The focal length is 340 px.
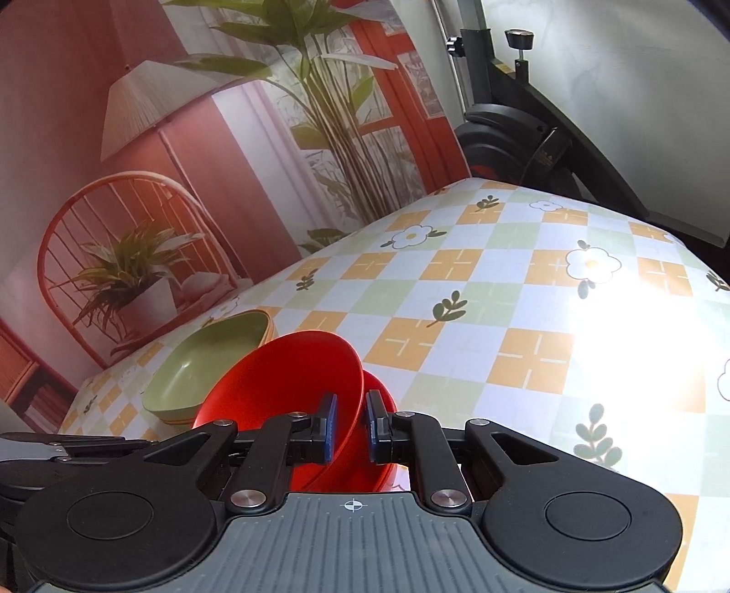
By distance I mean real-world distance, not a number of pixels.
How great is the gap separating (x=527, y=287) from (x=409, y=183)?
442 millimetres

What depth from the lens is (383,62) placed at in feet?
1.683

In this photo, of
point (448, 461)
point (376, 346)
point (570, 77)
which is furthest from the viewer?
point (570, 77)

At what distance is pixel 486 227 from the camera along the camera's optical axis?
1.225 ft

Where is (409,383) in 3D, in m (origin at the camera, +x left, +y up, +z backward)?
(-0.046, -0.051, -0.256)

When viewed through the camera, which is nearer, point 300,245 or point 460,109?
point 300,245

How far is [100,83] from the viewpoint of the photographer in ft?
1.194

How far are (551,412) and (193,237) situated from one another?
62.9 centimetres

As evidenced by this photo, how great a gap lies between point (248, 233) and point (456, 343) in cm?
49.4

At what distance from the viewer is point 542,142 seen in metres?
0.505

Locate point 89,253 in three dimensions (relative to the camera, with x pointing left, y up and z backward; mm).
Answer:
(507, 125, -515)

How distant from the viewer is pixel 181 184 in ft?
1.736

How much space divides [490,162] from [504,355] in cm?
63.1

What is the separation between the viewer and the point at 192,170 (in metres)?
0.524

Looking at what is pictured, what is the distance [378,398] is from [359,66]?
24.66 inches

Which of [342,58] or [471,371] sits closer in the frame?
[471,371]

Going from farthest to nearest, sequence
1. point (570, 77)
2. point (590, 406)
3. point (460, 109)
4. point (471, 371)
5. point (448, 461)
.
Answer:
1. point (460, 109)
2. point (570, 77)
3. point (471, 371)
4. point (590, 406)
5. point (448, 461)

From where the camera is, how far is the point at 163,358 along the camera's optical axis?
0.488 meters

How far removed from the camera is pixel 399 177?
0.633 meters

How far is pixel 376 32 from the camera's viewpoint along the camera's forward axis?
1.567 feet

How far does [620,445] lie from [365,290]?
0.974 feet

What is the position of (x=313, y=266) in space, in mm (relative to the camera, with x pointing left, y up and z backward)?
(51, 74, -493)

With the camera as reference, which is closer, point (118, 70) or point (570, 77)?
point (118, 70)
